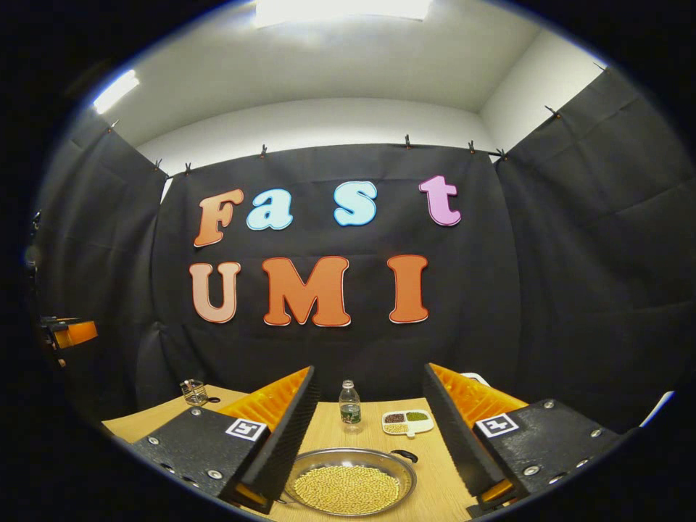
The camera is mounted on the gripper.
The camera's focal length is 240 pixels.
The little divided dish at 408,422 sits 21.5 inches from the camera.
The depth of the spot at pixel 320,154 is 44.9 inches.
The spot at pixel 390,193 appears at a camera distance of 40.2 inches.
